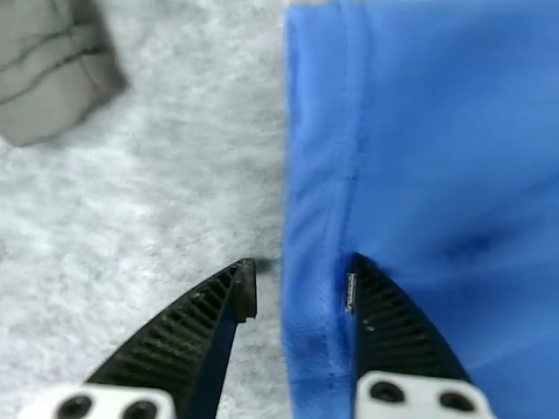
**Question:** How far from the camera would you say point (174, 391) is?
(A) 0.053 m
(B) 0.078 m
(C) 0.116 m
**Answer:** B

**Question:** Along the viewing direction, how far away is point (155, 395)?
(A) 0.146 m
(B) 0.073 m
**Answer:** B

**Question:** Please compute the straight-line distance between point (51, 398) and point (555, 61).
(A) 0.071 m
(B) 0.149 m
**Answer:** B

**Question:** distance camera point (134, 312)
(A) 0.163 m
(B) 0.303 m
(C) 0.565 m
(D) 0.088 m
**Answer:** A

**Question:** Quick one: depth of point (555, 61)?
(A) 0.113 m
(B) 0.056 m
**Answer:** A

